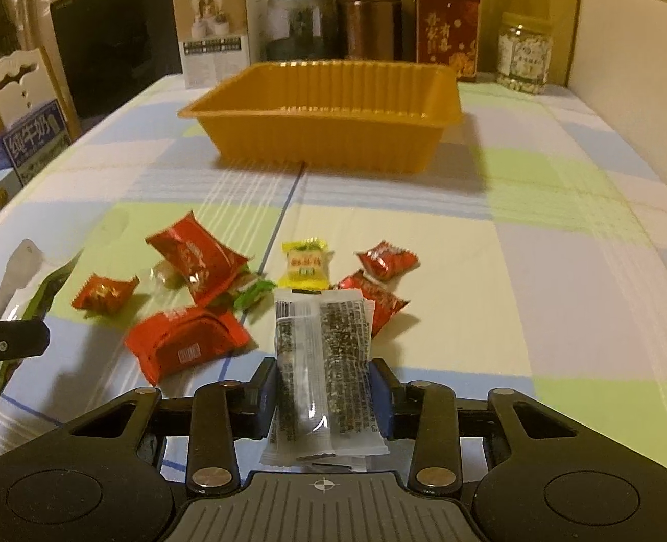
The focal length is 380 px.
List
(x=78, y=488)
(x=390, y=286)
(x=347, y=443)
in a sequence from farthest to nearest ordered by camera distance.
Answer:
(x=390, y=286), (x=347, y=443), (x=78, y=488)

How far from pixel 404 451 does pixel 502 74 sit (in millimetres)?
661

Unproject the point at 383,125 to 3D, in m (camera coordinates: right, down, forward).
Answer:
(0.043, -0.123, 0.307)

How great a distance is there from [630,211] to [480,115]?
0.248 m

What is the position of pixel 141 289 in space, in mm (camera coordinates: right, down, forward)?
(-138, 13, 252)

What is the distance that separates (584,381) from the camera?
18.3 centimetres

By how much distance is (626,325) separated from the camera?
0.683ft

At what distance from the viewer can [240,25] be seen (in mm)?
520

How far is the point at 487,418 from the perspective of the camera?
0.271 feet

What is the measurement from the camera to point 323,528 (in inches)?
1.83

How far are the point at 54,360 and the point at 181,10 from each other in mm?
591

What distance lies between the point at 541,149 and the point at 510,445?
0.438 metres

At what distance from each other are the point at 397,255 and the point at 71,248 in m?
0.284

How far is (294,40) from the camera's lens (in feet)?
1.815

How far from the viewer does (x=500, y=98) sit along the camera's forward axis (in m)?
0.529

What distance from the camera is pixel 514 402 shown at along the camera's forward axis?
0.081m

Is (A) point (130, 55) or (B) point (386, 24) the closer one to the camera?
(B) point (386, 24)

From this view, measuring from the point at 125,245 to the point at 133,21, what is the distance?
2.461 ft

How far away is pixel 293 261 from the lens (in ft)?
0.823

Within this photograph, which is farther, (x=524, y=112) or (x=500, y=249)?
(x=524, y=112)

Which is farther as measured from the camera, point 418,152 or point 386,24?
point 386,24

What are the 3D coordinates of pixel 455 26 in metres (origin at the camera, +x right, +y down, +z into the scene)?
(0.204, -0.404, 0.515)

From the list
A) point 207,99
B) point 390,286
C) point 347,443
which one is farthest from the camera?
point 207,99
